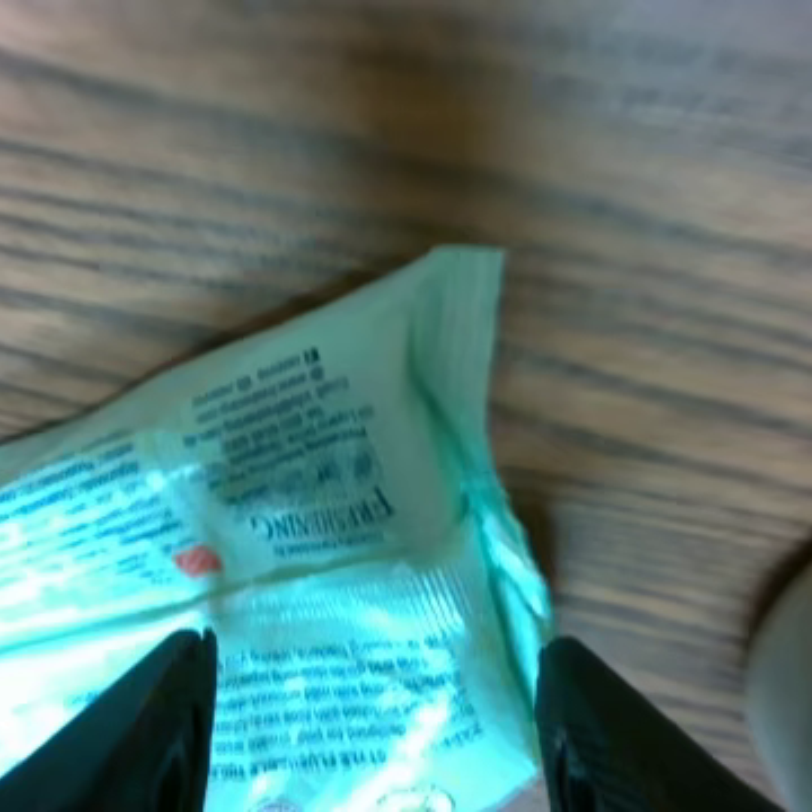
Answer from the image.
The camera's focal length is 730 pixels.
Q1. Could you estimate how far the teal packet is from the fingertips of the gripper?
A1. 0.027 metres

